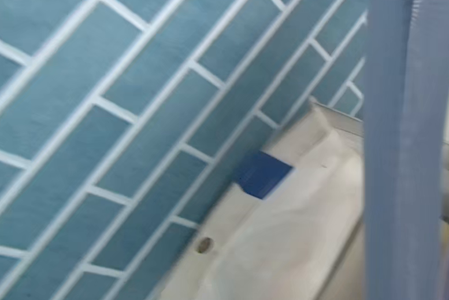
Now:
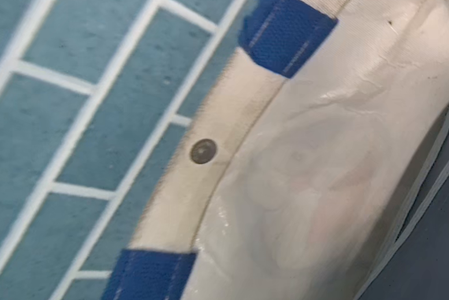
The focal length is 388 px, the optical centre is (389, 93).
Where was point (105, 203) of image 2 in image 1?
[116, 281]
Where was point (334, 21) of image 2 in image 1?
[292, 167]
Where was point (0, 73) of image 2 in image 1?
[81, 193]
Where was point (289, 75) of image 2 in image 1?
[262, 198]
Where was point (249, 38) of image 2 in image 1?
[242, 177]
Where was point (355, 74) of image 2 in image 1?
[301, 196]
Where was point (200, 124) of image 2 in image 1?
[204, 227]
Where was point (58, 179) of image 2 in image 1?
[92, 263]
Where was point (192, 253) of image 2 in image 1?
out of view
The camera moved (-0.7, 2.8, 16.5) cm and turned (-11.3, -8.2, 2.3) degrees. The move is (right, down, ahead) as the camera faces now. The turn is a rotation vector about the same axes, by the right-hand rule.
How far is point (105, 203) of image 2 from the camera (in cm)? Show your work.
Same point in image 1: (116, 281)
Lens distortion: small, but non-square pixels can throw off triangulation
Depth ≈ 25.6 cm
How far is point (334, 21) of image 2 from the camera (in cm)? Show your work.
Same point in image 1: (292, 167)
Lens distortion: small, but non-square pixels can throw off triangulation
Depth ≈ 19.5 cm
